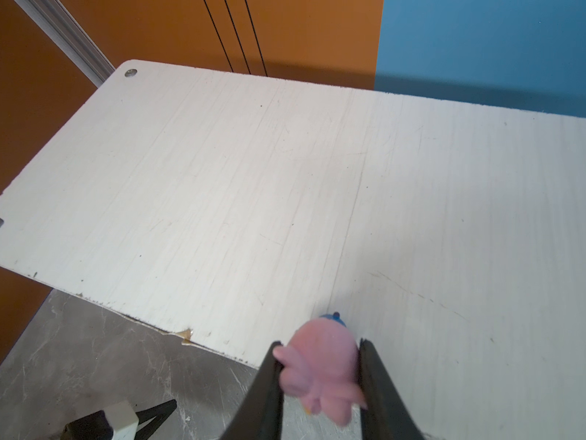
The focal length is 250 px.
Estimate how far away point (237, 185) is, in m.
0.17
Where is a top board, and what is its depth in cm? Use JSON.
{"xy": [231, 205], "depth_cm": 16.6}
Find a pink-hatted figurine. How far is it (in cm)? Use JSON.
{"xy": [333, 387], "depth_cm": 7.6}
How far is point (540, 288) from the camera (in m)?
0.13
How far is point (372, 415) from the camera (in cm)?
6.8
